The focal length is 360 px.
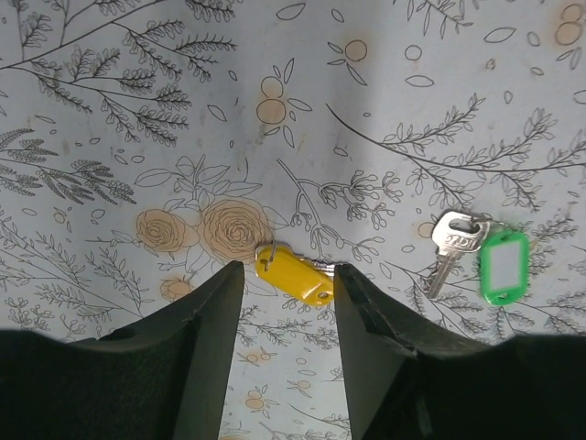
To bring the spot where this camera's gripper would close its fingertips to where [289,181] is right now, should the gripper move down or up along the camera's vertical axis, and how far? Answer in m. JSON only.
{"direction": "up", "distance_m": 0.039}

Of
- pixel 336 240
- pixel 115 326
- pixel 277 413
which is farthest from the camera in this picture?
pixel 277 413

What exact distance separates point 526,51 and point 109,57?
16.9 cm

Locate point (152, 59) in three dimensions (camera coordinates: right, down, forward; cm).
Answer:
(-6.1, -7.0, 14.9)

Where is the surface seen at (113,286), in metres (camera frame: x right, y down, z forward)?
(-0.109, 0.037, 0.212)

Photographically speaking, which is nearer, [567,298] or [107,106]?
[107,106]

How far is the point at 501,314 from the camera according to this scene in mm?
196

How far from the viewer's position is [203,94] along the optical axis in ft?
0.507

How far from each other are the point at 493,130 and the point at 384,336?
0.119 metres

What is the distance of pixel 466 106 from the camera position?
0.482 feet

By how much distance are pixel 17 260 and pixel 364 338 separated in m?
0.219

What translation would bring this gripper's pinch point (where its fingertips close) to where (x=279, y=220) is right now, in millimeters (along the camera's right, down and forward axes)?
(-4, -21, 31)

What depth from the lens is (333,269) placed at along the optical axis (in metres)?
0.191

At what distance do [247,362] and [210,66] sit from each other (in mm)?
178

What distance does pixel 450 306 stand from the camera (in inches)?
7.72

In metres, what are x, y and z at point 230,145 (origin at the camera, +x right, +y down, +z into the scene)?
(-0.030, -0.037, 0.164)

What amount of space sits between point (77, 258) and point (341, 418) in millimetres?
204

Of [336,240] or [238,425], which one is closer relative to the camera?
[336,240]

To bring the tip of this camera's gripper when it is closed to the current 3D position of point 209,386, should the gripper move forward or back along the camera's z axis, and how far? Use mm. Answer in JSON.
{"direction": "back", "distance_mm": 57}

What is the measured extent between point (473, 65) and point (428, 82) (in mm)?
18

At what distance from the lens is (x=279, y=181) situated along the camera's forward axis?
0.171m

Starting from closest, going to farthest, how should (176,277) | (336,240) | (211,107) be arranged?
(211,107) → (336,240) → (176,277)

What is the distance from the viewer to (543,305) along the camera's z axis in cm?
19.0

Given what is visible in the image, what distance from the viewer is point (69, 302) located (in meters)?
0.222

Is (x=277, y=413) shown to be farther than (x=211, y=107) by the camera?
Yes

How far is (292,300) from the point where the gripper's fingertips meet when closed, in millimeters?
60

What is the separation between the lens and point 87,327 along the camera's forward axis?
23.1cm
